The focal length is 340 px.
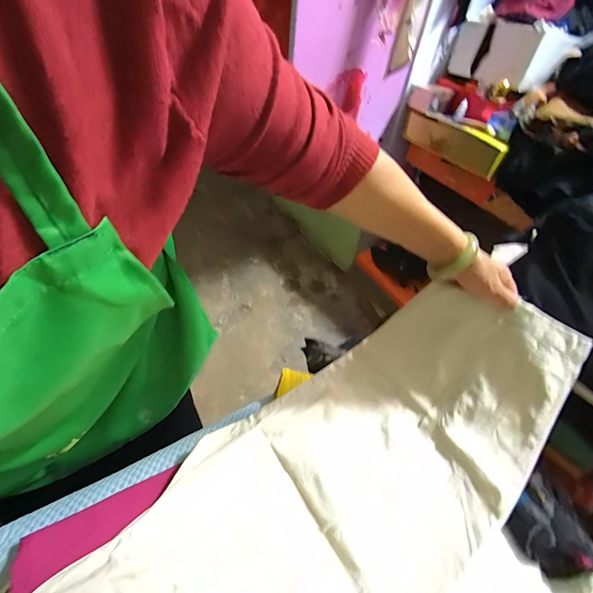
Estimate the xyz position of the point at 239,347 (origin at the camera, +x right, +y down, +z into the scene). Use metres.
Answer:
(-0.214, 0.192, 1.259)

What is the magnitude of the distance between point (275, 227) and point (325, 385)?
130.5 cm

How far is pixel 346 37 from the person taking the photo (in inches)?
31.51

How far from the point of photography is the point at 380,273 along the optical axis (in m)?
1.323

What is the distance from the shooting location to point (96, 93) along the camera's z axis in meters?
0.163

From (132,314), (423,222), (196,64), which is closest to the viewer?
(196,64)

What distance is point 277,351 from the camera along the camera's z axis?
1.258 m

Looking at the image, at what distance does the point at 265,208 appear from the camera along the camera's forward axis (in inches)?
70.65

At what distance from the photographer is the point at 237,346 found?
1.263 metres

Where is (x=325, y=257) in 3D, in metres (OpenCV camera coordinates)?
(0.144, -0.191, 1.643)

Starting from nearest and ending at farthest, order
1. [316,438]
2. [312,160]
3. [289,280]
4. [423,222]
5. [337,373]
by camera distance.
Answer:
[312,160] < [423,222] < [316,438] < [337,373] < [289,280]

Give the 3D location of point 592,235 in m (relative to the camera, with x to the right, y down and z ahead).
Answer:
(0.410, -0.085, 0.466)

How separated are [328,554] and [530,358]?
0.346 meters

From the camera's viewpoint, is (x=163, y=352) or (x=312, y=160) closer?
(x=312, y=160)

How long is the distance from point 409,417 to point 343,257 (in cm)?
108.2

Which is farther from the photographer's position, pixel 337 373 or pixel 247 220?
pixel 247 220

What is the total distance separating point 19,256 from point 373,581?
464mm

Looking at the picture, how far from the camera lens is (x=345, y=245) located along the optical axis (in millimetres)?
1485

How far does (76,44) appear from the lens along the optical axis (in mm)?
151

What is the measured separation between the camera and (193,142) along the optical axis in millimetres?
206

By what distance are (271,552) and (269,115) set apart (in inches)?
18.76

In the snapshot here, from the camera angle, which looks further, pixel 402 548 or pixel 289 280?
pixel 289 280

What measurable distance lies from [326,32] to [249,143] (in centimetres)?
71.4
